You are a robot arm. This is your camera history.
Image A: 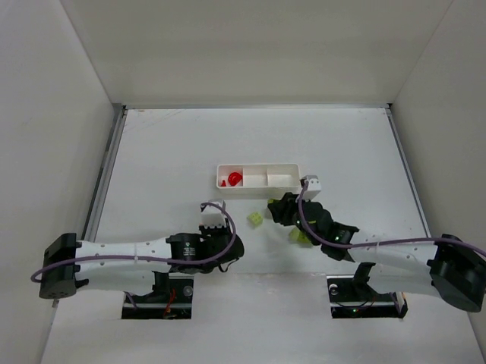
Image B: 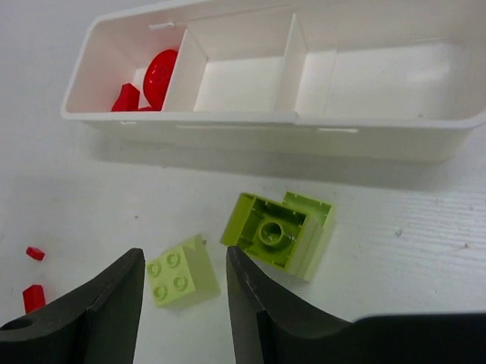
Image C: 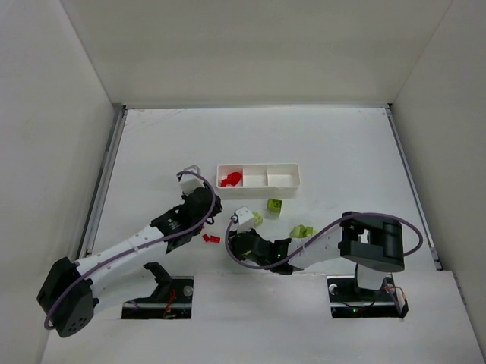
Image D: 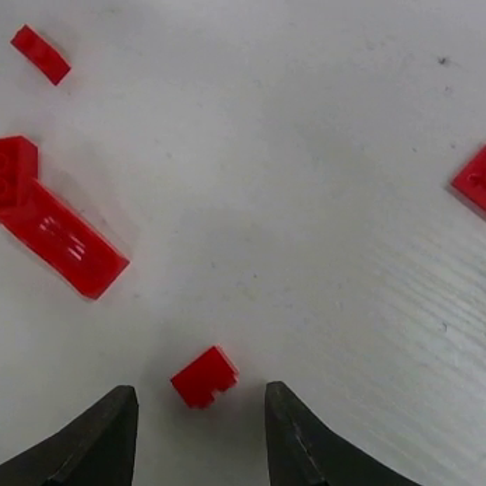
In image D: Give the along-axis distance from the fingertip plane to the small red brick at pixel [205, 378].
0.006 metres or so.
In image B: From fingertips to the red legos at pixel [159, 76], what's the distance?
Something like 0.202 metres.
